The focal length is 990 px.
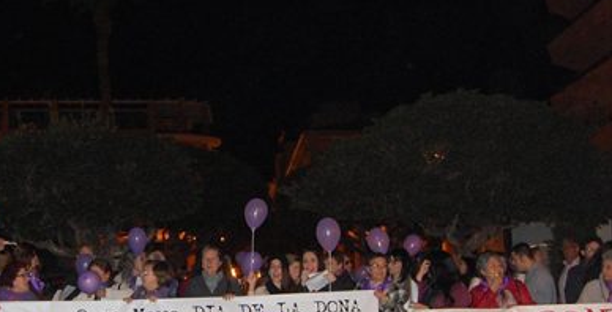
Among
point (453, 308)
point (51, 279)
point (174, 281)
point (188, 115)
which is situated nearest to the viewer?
point (453, 308)

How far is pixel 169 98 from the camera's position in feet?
222

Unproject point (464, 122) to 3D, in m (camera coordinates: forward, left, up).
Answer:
(26.31, -4.08, 0.87)

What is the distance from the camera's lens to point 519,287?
32.3 feet

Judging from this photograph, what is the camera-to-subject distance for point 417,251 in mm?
13626

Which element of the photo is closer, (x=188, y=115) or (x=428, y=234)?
(x=428, y=234)

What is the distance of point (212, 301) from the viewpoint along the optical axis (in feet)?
30.6

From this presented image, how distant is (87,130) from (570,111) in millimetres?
24755

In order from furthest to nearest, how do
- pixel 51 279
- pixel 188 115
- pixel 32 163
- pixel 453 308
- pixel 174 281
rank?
pixel 188 115, pixel 32 163, pixel 51 279, pixel 174 281, pixel 453 308

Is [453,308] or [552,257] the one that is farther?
[552,257]

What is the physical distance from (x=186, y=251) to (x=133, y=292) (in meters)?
33.4

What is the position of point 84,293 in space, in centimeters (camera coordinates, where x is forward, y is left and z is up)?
(1018, 231, -144)

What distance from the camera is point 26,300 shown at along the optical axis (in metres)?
9.41

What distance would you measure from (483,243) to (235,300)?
20.2m

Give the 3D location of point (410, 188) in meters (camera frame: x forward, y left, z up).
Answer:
(26.52, -2.74, -0.86)

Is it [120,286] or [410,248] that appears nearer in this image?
[120,286]

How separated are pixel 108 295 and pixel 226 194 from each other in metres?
33.6

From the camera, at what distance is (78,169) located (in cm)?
2864

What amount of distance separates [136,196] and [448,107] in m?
9.57

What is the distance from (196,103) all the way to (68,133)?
38.3m

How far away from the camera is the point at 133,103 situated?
6719 cm

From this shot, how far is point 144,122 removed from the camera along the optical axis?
66.8 metres

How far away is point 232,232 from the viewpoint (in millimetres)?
44122
